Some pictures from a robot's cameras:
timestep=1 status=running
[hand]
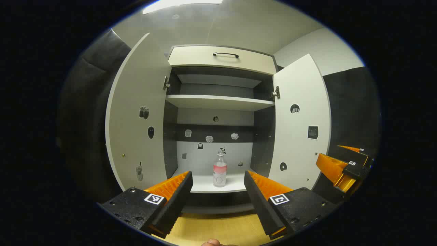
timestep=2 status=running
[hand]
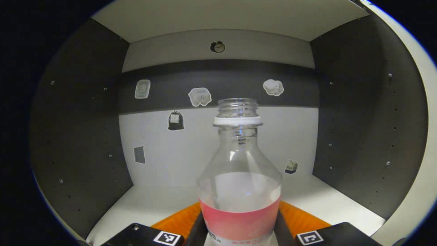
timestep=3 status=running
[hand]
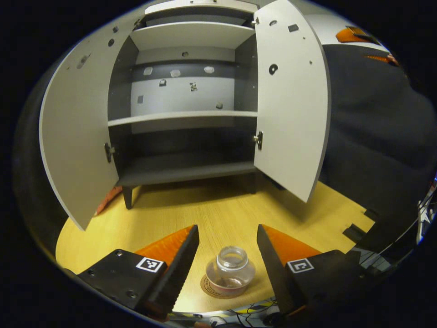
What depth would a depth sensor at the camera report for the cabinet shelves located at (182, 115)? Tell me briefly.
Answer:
About 0.337 m.
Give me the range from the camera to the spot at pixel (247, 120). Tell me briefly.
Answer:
0.479 m from the camera.
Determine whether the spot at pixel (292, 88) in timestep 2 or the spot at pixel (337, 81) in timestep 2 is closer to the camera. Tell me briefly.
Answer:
Should be the spot at pixel (337, 81) in timestep 2.
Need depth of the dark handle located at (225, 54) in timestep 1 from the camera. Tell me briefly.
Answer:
Looks like 0.382 m.
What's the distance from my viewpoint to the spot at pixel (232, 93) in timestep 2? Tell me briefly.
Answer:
Roughly 0.291 m.
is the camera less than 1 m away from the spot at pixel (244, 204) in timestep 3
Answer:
Yep
